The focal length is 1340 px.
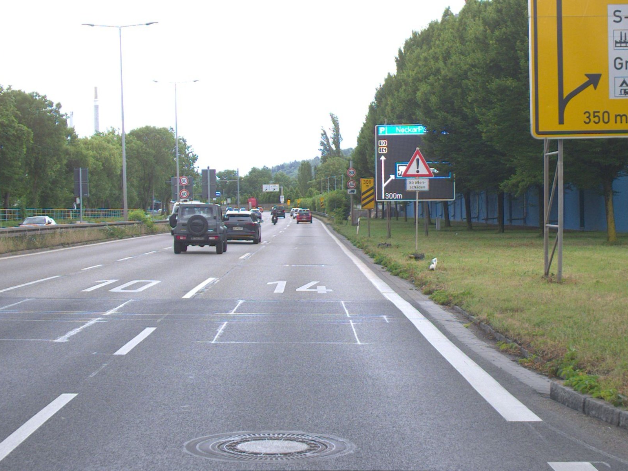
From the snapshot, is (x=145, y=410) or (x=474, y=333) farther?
(x=474, y=333)

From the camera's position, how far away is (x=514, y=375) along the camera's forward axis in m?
12.2

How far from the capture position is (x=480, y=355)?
548 inches

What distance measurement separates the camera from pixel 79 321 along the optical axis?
1752 cm

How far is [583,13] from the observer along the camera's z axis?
2226 centimetres

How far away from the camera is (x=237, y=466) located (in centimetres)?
786

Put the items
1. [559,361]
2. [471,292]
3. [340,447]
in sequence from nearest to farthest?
[340,447] < [559,361] < [471,292]

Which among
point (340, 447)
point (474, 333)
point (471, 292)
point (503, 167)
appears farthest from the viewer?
point (503, 167)

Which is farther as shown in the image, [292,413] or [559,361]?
[559,361]

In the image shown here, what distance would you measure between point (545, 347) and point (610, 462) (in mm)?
5877

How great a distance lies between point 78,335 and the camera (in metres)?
15.7

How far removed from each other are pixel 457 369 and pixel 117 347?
3.89 meters

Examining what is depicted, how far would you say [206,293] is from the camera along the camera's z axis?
75.8ft

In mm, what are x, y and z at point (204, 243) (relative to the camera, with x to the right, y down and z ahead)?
(-3602, 272, 44203)

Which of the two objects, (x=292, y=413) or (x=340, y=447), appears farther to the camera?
(x=292, y=413)

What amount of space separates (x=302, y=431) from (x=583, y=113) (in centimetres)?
1439

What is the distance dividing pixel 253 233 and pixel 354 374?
1795 inches

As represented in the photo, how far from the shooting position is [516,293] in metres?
21.1

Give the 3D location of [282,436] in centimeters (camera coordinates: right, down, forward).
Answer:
(-21, 133, 895)

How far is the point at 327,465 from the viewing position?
26.1ft

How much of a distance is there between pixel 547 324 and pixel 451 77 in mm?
42387

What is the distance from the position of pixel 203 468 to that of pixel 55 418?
2.05 meters

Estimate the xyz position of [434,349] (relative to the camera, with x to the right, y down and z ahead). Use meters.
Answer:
(1.30, 1.23, 14.54)
